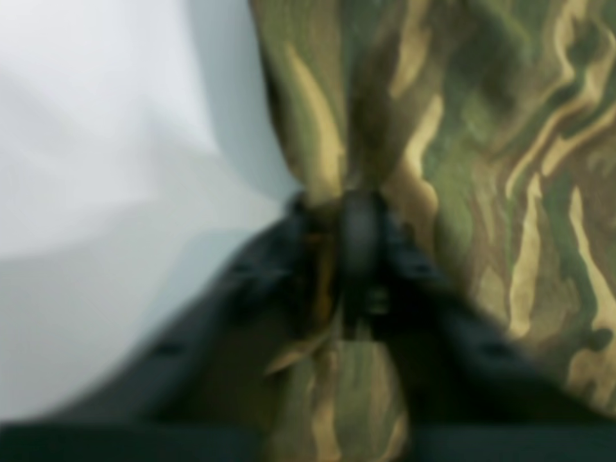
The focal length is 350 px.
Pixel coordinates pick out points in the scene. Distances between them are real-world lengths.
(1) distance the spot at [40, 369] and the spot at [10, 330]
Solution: Best guess: 15 millimetres.
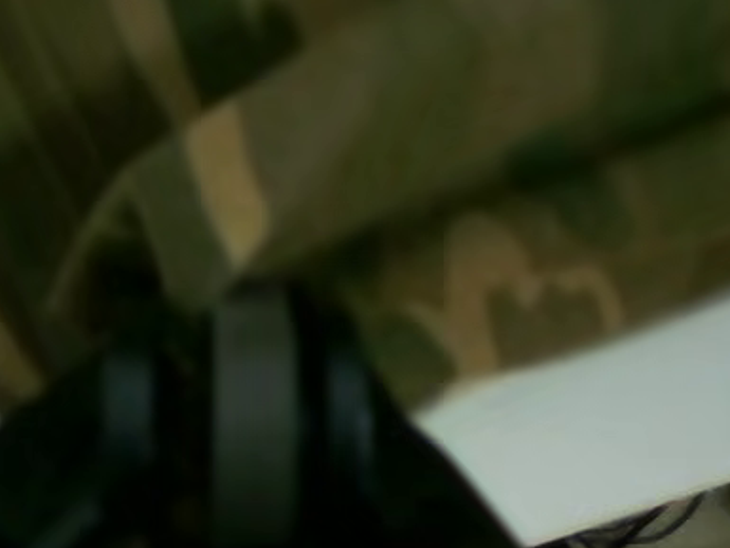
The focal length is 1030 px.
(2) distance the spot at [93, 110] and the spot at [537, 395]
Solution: Best guess: 92 millimetres.
